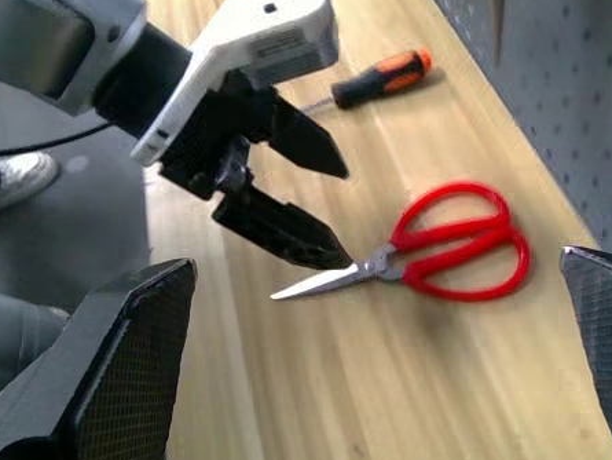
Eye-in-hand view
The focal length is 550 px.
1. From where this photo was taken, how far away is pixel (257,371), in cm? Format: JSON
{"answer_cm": 32.6}
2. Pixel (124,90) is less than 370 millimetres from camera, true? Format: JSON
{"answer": true}
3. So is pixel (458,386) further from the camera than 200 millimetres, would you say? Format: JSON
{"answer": true}
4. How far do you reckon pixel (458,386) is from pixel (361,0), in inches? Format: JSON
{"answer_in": 15.3}
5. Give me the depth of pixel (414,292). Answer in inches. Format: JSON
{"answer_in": 13.4}
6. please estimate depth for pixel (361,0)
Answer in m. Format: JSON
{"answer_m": 0.530}
